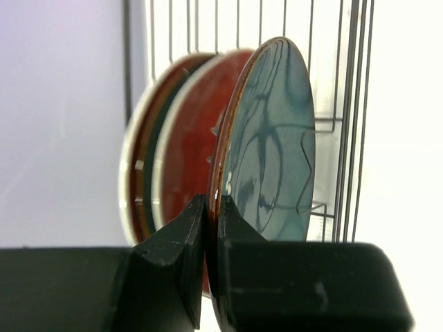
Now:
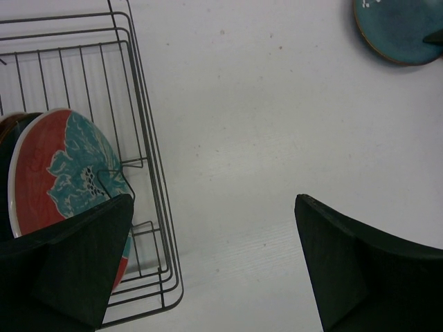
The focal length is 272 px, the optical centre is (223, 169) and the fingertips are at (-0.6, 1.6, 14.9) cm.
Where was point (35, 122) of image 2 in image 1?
[210, 65]
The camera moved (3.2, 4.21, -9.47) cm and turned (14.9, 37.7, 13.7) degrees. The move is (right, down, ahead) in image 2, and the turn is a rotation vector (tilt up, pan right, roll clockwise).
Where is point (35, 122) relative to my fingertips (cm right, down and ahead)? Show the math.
In image 1: (210, 65)
Lens distortion: small
Corrected for the turn = (210, 65) rotated by (-14.9, -37.7, -13.7) degrees = (-24, 155)
Shift in x = -24 - 35 = -59 px
Pixels from centre = -24 - 223 = -247 px
Depth = (focal length · move right - pixels from centre · move ahead) / shift = (272 · 3.2 - (-247) · (-9.47)) / (-59) = (870.4 - 2339.09) / (-59) = -1468.69 / (-59) = 24.9 cm
Right of the camera ≈ -17.5 cm
Down from the camera ≈ -4.4 cm
From the fingertips = (right, down, depth) - fingertips = (-17.5, -4.4, 24.9) - (-0.6, 1.6, 14.9) = (-16.9, -6.0, 10.0) cm
Is that point where the fingertips would close? no
